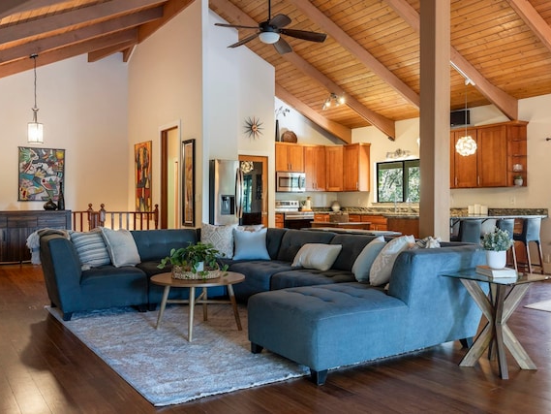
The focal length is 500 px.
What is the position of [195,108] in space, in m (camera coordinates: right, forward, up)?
(-1.26, 7.87, 1.55)

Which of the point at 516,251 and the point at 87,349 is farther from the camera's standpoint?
the point at 516,251

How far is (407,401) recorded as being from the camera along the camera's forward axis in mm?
2842

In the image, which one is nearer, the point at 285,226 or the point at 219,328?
the point at 219,328

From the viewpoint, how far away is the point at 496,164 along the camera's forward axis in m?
8.64

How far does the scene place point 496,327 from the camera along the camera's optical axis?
137 inches

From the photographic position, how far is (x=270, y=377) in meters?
3.16

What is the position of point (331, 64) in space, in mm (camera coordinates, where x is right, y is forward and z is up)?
(1040, 9367, 2640)

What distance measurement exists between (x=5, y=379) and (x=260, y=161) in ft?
23.2

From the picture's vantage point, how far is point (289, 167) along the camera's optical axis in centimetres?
1086

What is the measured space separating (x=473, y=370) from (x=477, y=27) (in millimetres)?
5486

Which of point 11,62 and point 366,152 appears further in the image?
point 366,152

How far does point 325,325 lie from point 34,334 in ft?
8.54

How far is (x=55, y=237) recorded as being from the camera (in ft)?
15.9

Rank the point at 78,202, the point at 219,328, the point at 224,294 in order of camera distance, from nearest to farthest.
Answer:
the point at 219,328, the point at 224,294, the point at 78,202

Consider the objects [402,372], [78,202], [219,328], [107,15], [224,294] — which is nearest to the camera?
[402,372]

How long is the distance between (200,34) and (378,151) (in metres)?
5.07

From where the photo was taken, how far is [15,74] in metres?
9.43

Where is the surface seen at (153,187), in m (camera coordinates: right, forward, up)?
(-2.31, 9.47, 0.37)

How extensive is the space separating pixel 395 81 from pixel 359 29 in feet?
4.22

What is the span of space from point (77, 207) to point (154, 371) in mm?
7782

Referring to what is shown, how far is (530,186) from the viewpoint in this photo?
27.8ft

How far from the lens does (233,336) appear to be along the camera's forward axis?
4092mm
